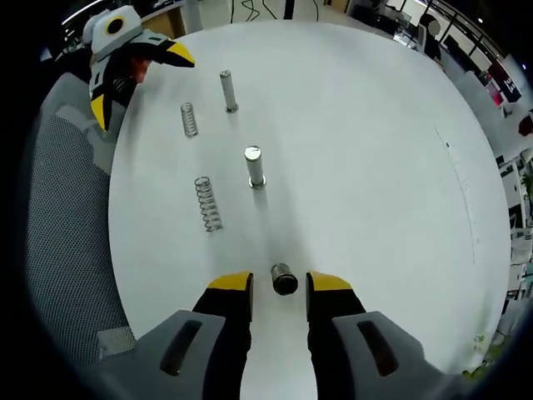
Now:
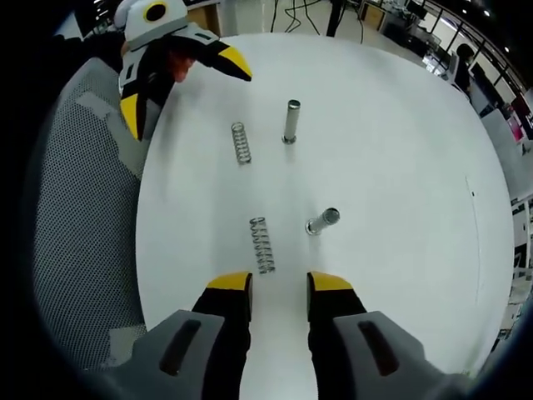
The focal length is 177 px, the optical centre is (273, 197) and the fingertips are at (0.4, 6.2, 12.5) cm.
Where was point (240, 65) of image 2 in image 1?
[184, 56]
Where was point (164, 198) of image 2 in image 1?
[131, 186]
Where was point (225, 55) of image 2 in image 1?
[172, 50]
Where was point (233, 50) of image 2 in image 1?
[179, 45]
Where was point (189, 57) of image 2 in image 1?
[145, 59]
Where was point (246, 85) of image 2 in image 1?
[197, 73]
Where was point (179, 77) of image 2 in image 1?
[139, 77]
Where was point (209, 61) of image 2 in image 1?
[161, 58]
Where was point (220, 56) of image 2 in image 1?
[168, 52]
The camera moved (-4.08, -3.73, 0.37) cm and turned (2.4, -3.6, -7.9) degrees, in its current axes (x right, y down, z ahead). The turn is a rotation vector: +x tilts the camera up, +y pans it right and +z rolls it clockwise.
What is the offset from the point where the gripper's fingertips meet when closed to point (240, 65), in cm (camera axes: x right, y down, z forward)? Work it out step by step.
Match in image 1: (184, 56)
Lens distortion: too large to triangulate
Estimated depth ≈ 13.9 cm
Right of the camera ≈ -3.3 cm
Down from the camera ≈ -13.2 cm
From the fingertips = (right, down, depth) − fingertips = (-3.3, -13.2, 13.9) − (0.4, 6.2, 12.5) = (-3.7, -19.4, 1.4) cm
Between the fingers? no
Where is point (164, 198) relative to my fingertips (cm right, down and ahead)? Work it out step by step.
Match in image 1: (131, 186)
Lens distortion: too large to triangulate
Estimated depth ≈ 17.8 cm
Right of the camera ≈ -12.7 cm
Down from the camera ≈ 0.2 cm
From the fingertips = (right, down, depth) − fingertips = (-12.7, 0.2, 17.8) − (0.4, 6.2, 12.5) = (-13.1, -6.0, 5.3) cm
Between the fingers? no
